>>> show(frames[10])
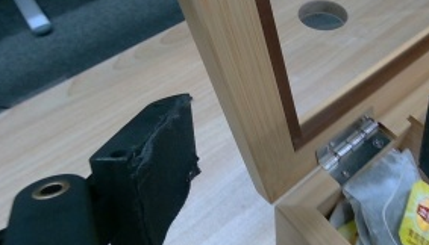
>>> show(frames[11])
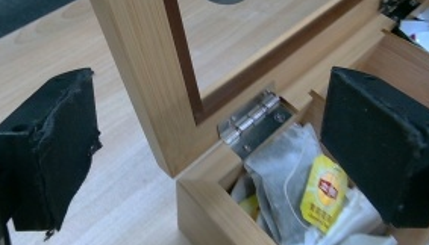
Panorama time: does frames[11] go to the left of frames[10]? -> no
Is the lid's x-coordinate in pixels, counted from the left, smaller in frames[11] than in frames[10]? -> yes
